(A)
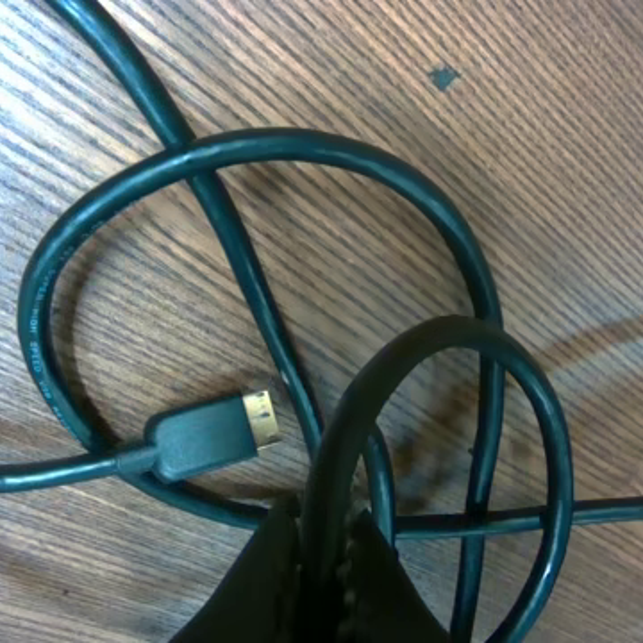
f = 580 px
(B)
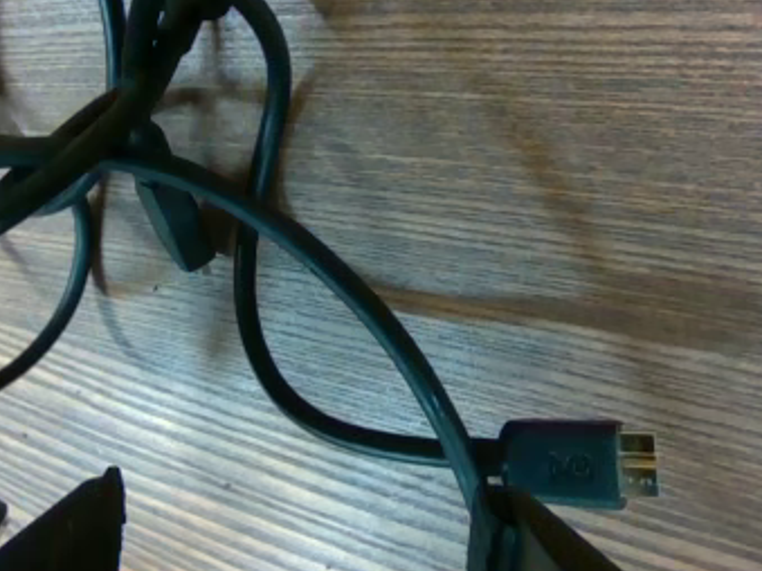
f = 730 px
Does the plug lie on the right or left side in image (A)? Left.
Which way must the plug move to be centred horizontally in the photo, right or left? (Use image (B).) Left.
